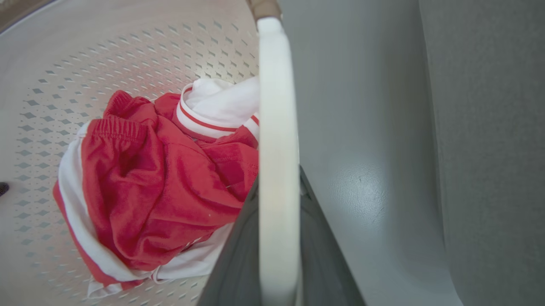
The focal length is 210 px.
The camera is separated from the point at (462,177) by 19 centimetres.
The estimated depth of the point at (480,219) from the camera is 17 centimetres.
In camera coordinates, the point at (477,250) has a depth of 17 centimetres.
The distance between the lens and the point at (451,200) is 21 centimetres.
